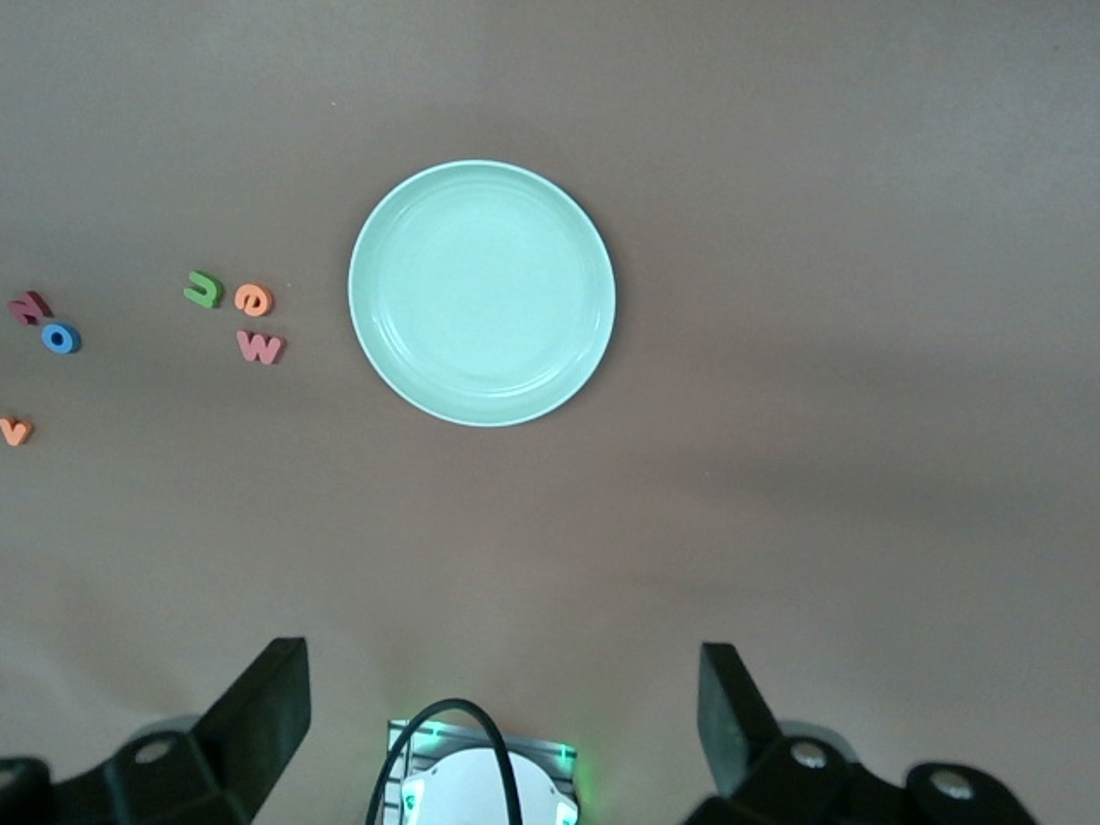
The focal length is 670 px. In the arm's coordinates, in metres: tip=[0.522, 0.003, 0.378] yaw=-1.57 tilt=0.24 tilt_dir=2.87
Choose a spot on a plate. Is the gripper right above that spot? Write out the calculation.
Plate: pixel (483, 282)
Spot straight below the gripper: (565, 327)
Gap right in the picture ≈ -0.062 m
Gap up in the picture ≈ 0.035 m
Picture right, in the arm's axes = (cos(yaw), sin(yaw)) = (cos(-1.57), sin(-1.57)) = (0.001, -1.000)
Picture up, in the arm's axes = (-sin(yaw), cos(yaw)) = (1.000, 0.001)
Move = gap right · picture right + gap up · picture up = -0.062 · (0.001, -1.000) + 0.035 · (1.000, 0.001) = (0.035, 0.062) m
Target = tip + move = (0.522, 0.003) + (0.035, 0.062) = (0.557, 0.065) m
Distance to move = √(0.035² + 0.062²) = 0.071 m
Lined up (within 0.02 m)? 0.071 ≥ 0.02, so no
